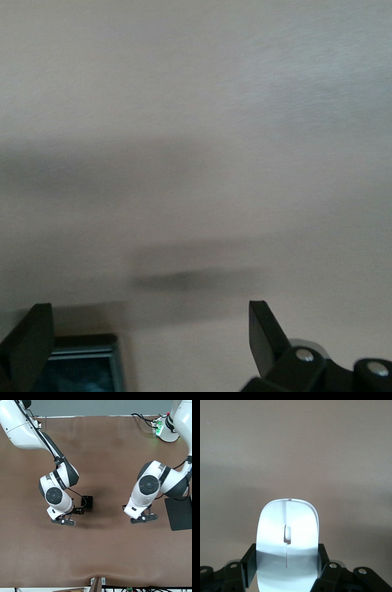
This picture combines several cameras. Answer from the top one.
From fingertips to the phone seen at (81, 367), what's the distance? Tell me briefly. Measured from the fingertips, the phone seen at (81, 367) is 0.072 m away.
